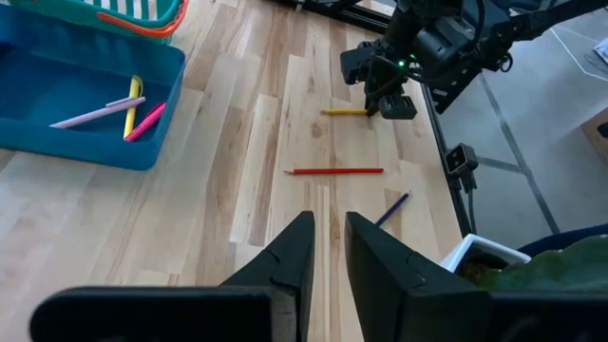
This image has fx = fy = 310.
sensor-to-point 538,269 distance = 25.3 cm
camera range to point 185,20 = 60.5 cm
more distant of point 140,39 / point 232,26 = point 232,26
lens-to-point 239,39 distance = 62.0 cm
